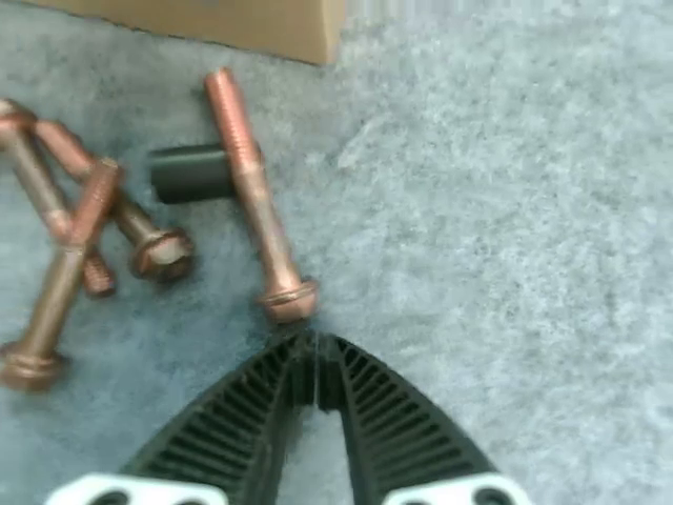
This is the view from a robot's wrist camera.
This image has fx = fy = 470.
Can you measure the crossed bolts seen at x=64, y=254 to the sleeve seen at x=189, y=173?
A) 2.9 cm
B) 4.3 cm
B
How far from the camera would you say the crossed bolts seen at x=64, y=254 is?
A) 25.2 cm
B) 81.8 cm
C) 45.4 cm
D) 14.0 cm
D
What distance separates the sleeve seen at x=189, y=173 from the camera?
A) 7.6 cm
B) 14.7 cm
B
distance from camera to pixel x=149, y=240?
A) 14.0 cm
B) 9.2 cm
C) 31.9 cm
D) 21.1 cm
A
